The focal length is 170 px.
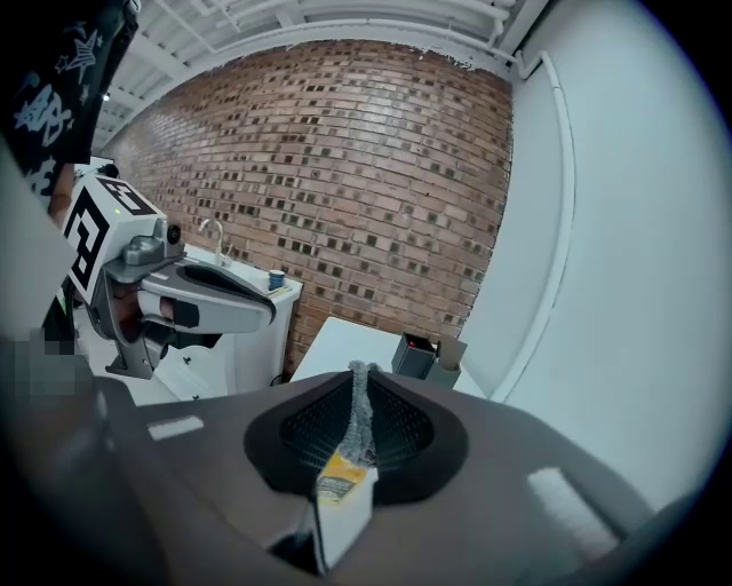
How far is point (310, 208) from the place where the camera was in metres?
0.732

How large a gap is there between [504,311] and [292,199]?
3.304 feet

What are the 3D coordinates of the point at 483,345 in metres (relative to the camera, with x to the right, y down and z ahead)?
(0.468, 0.221, 0.580)

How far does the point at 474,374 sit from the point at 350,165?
1.019 m

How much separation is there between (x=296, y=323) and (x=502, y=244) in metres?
1.044

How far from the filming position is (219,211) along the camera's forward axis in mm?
772

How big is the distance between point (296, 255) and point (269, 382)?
0.679m

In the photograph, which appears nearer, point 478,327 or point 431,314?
point 478,327

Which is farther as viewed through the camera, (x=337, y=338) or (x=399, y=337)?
(x=399, y=337)

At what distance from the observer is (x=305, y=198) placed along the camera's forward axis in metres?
0.723

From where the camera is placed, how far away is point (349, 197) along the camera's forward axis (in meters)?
0.707

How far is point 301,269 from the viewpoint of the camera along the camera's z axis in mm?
793

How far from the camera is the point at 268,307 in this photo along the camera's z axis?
0.128m

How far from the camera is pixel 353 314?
81.1 centimetres

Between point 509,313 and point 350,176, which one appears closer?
point 509,313

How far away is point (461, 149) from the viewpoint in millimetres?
607

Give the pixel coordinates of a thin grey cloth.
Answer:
(361, 418)

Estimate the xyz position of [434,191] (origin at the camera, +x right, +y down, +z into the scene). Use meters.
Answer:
(0.307, -0.424, 0.666)
